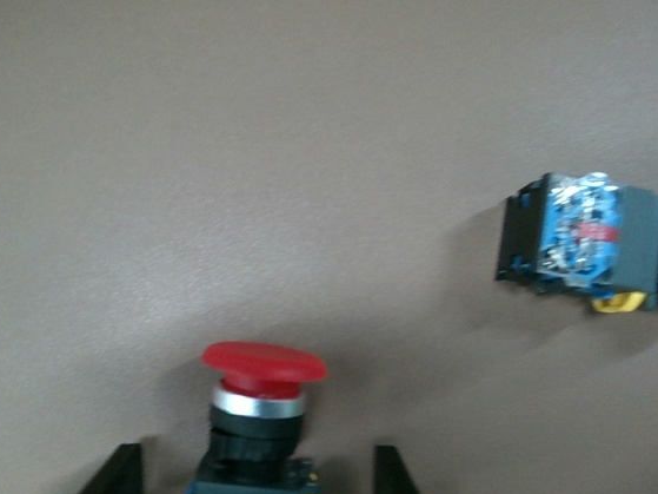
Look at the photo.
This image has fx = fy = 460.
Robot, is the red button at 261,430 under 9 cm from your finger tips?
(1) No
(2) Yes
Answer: 2
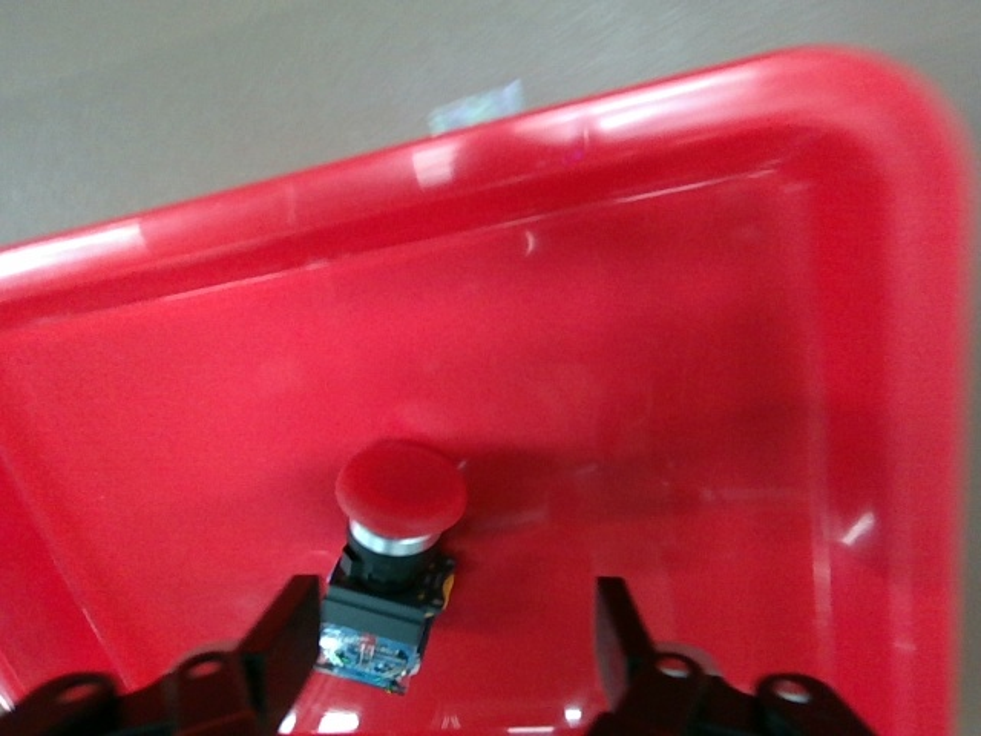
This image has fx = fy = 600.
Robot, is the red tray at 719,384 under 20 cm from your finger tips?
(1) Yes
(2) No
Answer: 1
